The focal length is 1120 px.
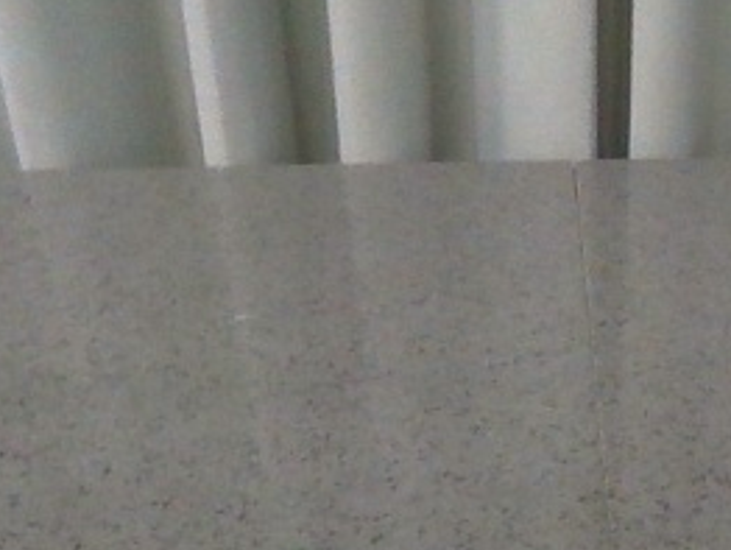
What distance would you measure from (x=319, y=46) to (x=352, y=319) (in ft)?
0.829

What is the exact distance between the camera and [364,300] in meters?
0.519

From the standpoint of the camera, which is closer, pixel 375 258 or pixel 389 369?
pixel 389 369

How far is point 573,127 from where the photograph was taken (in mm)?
675

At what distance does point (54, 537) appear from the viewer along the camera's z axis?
1.229ft

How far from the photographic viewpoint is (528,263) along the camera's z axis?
54.1 centimetres

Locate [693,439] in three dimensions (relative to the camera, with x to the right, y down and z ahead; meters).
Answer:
(0.120, 0.060, 0.392)

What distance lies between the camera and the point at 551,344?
18.36 inches

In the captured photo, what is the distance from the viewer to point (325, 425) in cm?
42.3

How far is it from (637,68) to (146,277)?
0.311 meters

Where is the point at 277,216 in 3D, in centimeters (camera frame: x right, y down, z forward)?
(-4.5, -3.1, 61.7)

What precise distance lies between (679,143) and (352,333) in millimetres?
292

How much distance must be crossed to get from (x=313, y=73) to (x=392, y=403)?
328 millimetres

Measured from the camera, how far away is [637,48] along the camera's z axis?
0.653m

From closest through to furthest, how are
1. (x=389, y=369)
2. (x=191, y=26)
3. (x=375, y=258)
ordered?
(x=389, y=369)
(x=375, y=258)
(x=191, y=26)

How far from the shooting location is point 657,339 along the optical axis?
464mm

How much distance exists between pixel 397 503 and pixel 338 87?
1.215 ft

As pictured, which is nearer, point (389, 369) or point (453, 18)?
point (389, 369)

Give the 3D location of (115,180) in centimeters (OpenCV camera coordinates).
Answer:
(-14.3, -5.4, 68.0)

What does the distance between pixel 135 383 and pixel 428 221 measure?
0.646 feet

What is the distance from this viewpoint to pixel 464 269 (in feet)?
1.770

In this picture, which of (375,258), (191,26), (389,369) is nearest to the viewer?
(389,369)

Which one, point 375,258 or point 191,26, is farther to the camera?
point 191,26
